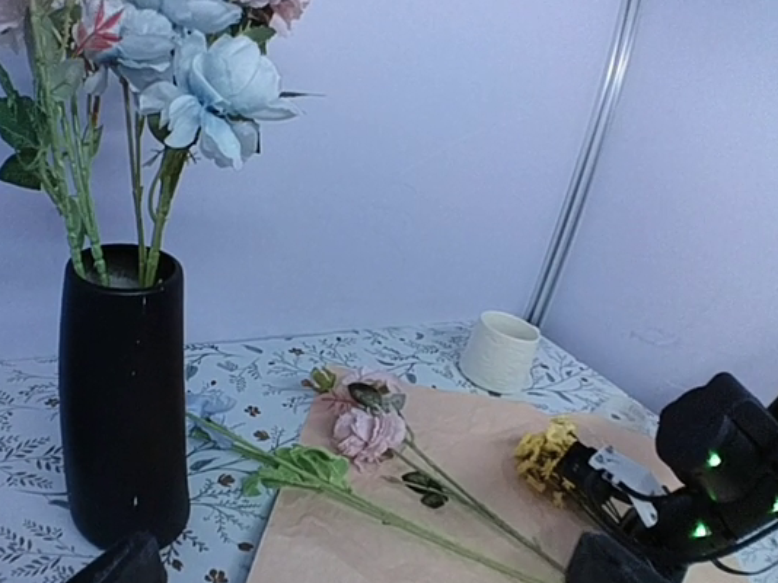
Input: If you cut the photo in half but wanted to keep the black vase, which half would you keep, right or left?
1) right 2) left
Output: 2)
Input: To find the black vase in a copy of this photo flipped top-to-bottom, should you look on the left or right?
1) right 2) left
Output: 2)
